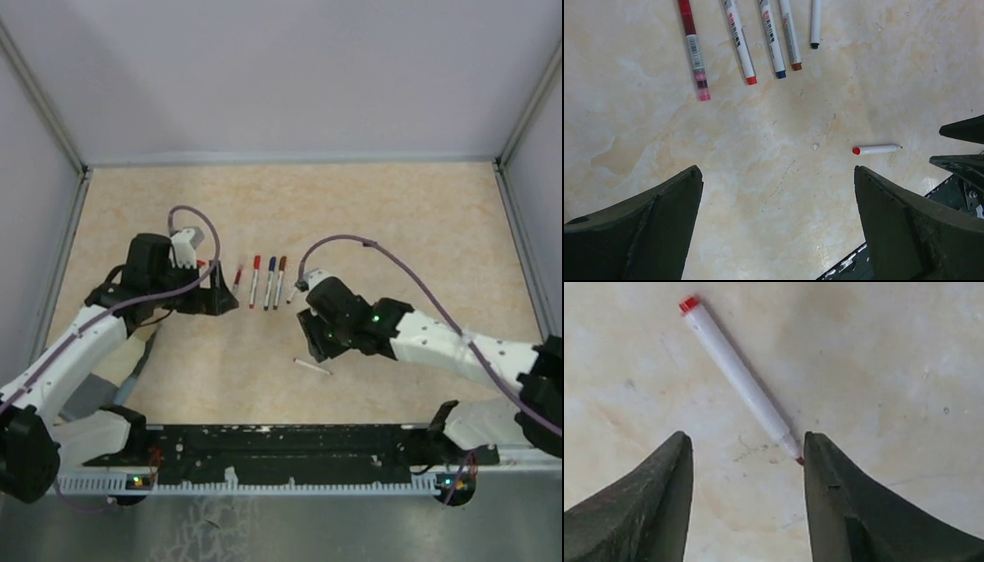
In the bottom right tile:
- What is the current distance between the fingertips and the loose pen seen at column 734, row 371?
- Distance is 78 mm.
